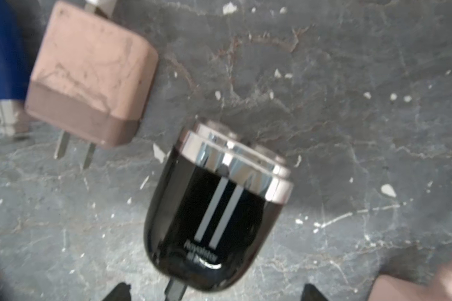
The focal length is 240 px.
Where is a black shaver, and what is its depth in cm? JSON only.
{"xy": [225, 187], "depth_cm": 9.6}
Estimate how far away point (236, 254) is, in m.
0.102
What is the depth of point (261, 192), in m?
0.098
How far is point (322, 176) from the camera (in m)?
0.129
